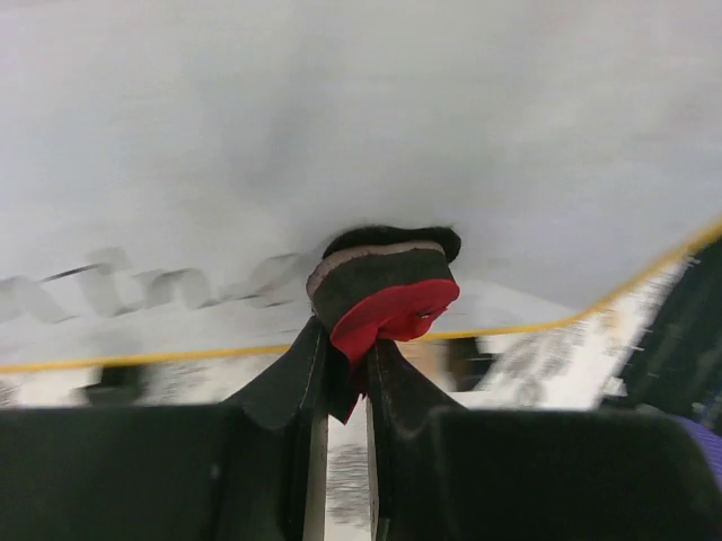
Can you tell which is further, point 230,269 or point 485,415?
point 230,269

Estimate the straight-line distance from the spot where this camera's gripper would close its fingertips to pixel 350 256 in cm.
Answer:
4.4

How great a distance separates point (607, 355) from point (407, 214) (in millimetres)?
179

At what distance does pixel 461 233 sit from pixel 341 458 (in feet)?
0.48

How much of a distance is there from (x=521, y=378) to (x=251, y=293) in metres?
0.15

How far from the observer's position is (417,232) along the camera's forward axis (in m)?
0.12

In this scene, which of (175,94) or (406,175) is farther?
(406,175)

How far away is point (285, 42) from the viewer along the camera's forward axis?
6.4 centimetres

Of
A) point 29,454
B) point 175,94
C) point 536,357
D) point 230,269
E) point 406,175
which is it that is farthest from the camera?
point 536,357

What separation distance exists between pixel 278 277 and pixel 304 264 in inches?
0.48

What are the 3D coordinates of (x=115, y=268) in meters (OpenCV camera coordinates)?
(-0.066, -0.002, 0.123)

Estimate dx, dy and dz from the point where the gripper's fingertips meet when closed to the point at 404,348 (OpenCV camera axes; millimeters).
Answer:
(26, 17, 62)

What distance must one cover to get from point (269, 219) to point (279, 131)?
3.1cm

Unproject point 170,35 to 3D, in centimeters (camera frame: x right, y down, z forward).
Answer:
(-2.5, -3.3, 6.1)

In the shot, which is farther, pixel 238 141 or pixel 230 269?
pixel 230 269

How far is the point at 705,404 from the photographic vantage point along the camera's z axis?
0.809ft

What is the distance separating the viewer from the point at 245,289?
0.458ft

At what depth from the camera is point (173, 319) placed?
155 mm

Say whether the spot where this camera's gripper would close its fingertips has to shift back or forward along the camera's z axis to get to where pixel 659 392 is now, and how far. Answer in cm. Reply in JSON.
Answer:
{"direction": "forward", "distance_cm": 9.3}

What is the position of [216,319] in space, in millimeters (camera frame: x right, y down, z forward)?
(-49, 16, 158)

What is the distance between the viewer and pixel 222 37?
0.06 m

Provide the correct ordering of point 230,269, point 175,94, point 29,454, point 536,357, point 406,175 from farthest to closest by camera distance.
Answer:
point 536,357
point 230,269
point 406,175
point 175,94
point 29,454

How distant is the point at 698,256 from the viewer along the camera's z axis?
0.23 meters

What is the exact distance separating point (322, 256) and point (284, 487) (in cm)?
7.3

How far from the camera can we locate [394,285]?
107 mm

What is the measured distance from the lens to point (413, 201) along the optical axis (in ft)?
0.35

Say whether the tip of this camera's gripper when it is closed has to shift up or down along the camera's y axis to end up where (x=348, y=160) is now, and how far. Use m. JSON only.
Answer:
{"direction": "up", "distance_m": 0.042}
